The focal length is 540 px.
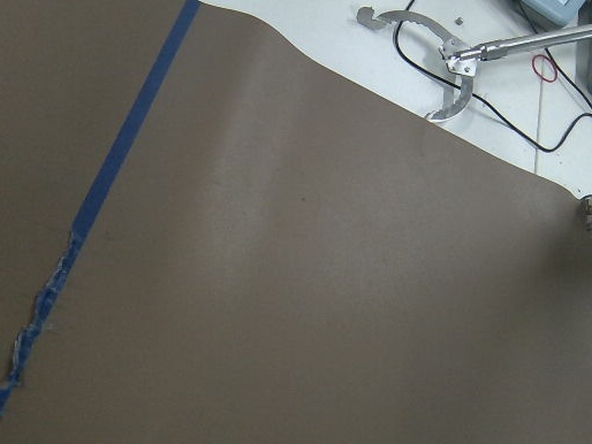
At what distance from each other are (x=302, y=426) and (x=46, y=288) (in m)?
0.162

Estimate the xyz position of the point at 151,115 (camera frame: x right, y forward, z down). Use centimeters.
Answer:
(-9.2, 34.4, -6.8)

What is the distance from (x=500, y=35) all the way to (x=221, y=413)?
23.76 inches

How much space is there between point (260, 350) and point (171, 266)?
2.87 inches

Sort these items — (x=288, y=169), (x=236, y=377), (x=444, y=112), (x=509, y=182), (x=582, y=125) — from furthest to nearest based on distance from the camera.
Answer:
(x=582, y=125) > (x=444, y=112) > (x=509, y=182) > (x=288, y=169) > (x=236, y=377)

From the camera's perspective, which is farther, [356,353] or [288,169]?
[288,169]

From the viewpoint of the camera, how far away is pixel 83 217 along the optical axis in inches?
11.99

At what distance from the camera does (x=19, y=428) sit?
0.256 m

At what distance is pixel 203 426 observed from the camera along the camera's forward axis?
0.289 metres

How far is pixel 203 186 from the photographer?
340 millimetres

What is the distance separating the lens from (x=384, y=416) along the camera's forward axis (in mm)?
330

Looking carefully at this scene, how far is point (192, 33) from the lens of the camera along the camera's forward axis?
37.8cm

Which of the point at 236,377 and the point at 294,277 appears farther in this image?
the point at 294,277

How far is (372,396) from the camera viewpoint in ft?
1.091

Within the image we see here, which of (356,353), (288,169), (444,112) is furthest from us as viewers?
(444,112)

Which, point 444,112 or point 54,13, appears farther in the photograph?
point 444,112

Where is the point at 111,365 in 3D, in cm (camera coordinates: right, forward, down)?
(-9.8, 28.2, 7.6)

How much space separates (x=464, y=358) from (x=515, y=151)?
337mm

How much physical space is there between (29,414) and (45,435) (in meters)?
0.013

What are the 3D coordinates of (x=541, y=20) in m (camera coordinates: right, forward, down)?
(0.321, 0.706, -0.263)

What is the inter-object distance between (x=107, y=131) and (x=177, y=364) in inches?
5.77

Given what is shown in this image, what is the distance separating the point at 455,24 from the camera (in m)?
0.661

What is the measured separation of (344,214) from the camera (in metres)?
0.374
